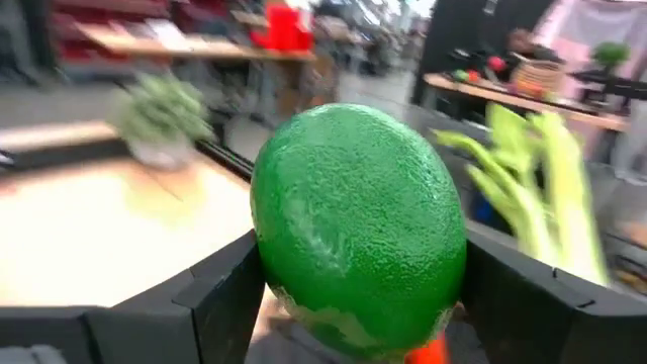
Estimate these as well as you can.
**Question:** How far is pixel [137, 42] from where the picture was taken?
[A] 413 cm
[B] 213 cm
[C] 110 cm
**Answer:** B

**Question:** Please estimate how far pixel [530, 77] lies from pixel [490, 18].
[A] 153 cm
[B] 97 cm
**Answer:** B

**Question:** I'd like to know the distance between pixel [97, 119] and pixel [93, 173].
[A] 262 cm
[B] 531 cm
**Answer:** A

**Question:** Taking pixel [490, 18] as the closer one, how much farther is pixel [259, 97]?
[A] 25 cm
[B] 13 cm
[C] 48 cm
[D] 7 cm
**Answer:** C

**Question:** how far is it pixel [4, 27] to pixel [137, 42]
[A] 735 cm
[B] 174 cm
[C] 1513 cm
[D] 357 cm
**Answer:** B

**Question:** How far away from the viewer does pixel [93, 173] sit?
[A] 105 cm
[B] 217 cm
[C] 51 cm
**Answer:** C

**Question:** Please report the distance between the lens and pixel [4, 27].
[A] 282 cm
[B] 489 cm
**Answer:** A

